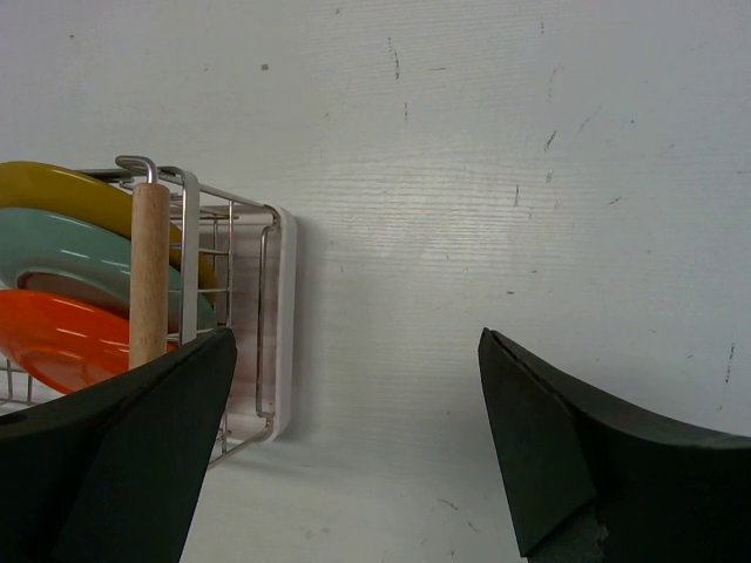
Say someone nudges the wooden handle straight away from the middle of the picture. Would it slide right or left? Answer: Left
With sorted(objs, key=lambda o: -o.x), would the dish rack at <247, 235> appear before or after a detection at the image's centre column? Answer: After
Fill the blank with right or left so the sentence is incorrect for the camera view: 'The gripper is not to the ___ of the wooden handle.' Answer: Right
